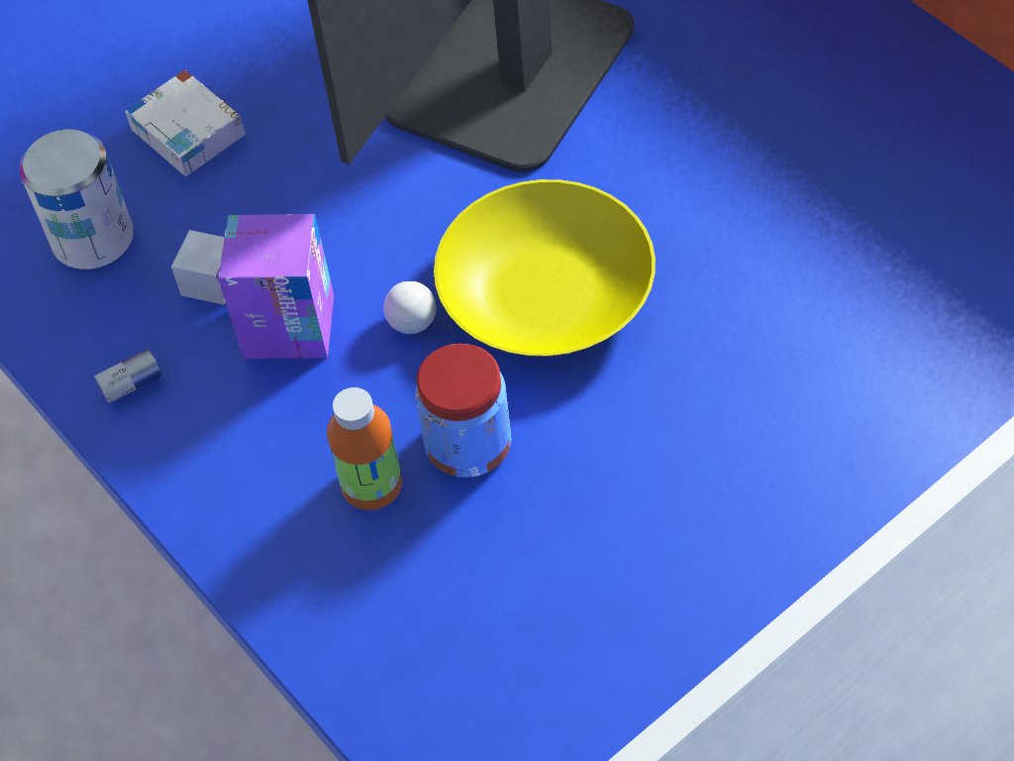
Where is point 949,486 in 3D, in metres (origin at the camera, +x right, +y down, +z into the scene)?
(0.293, 0.070, 1.239)

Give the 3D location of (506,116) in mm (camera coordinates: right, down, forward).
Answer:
(0, -241, 1709)

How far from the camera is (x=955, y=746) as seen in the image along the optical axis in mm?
1747

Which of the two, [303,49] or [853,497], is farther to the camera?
[303,49]

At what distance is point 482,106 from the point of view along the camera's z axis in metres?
1.718

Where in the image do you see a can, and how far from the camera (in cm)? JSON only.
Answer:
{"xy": [77, 198], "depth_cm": 157.1}

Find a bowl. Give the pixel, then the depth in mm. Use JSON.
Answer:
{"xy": [545, 268], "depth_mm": 1616}

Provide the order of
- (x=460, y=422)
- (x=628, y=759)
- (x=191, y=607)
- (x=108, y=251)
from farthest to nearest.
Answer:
1. (x=191, y=607)
2. (x=108, y=251)
3. (x=460, y=422)
4. (x=628, y=759)

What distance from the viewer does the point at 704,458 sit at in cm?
150.3

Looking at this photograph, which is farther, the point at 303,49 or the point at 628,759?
the point at 303,49

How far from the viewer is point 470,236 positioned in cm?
161.6

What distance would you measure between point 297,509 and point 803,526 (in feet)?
1.320

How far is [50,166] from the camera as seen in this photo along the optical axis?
1576mm

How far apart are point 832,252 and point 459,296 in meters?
0.324

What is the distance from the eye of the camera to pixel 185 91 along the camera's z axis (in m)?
1.728

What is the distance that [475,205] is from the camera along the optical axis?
161.6 centimetres

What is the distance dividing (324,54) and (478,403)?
0.289m

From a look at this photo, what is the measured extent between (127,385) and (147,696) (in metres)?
0.725

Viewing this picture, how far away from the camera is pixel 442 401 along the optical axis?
1.432 m
